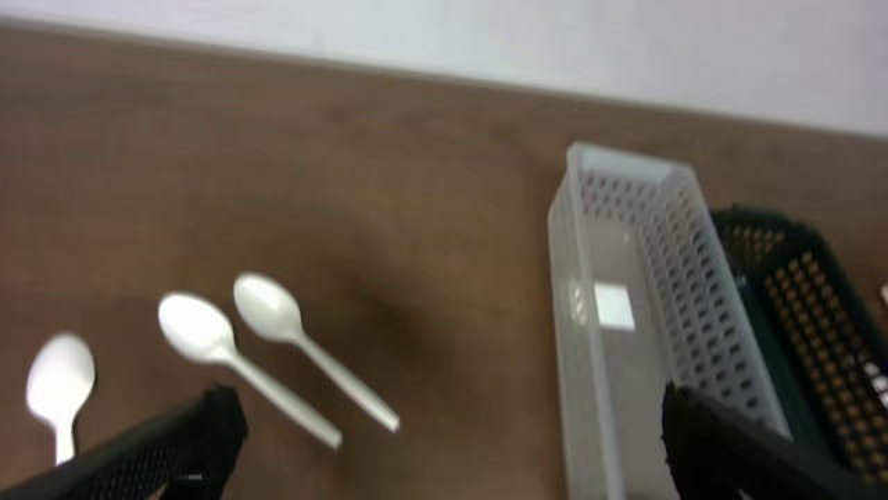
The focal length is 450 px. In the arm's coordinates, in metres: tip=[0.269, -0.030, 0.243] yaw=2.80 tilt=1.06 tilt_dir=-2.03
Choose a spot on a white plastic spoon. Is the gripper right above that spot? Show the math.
White plastic spoon: at (63, 368)
Spot straight below the gripper: below the image
Gap right in the image ≈ -0.218 m
Gap up in the image ≈ 0.078 m
Image right, in the arm's axes = (cos(yaw), sin(yaw)) = (cos(2.80), sin(2.80)) = (-0.942, 0.335)
Image up, in the arm's axes = (-sin(yaw), cos(yaw)) = (-0.335, -0.942)
Move = gap right × image right + gap up × image up = -0.218 × (-0.942, 0.335) + 0.078 × (-0.335, -0.942) = (0.179, -0.147) m
Target = tip + move = (0.269, -0.030) + (0.179, -0.147) = (0.448, -0.177) m
Distance to move = √(0.179² + (-0.147)²) = 0.232 m
Lined up (within 0.02 m)? 0.232 ≥ 0.02, so no
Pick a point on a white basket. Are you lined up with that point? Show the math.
White basket: at (636, 252)
Spot straight below the gripper: below the image
Gap right in the image ≈ 0.257 m
Gap up in the image ≈ 0.239 m
Image right, in the arm's axes = (cos(yaw), sin(yaw)) = (cos(2.80), sin(2.80)) = (-0.942, 0.335)
Image up, in the arm's axes = (-sin(yaw), cos(yaw)) = (-0.335, -0.942)
Move = gap right × image right + gap up × image up = 0.257 × (-0.942, 0.335) + 0.239 × (-0.335, -0.942) = (-0.322, -0.139) m
Target = tip + move = (0.269, -0.030) + (-0.322, -0.139) = (-0.053, -0.169) m
Distance to move = √((-0.322)² + (-0.139)²) = 0.351 m
Lined up (within 0.02 m)? 0.351 ≥ 0.02, so no
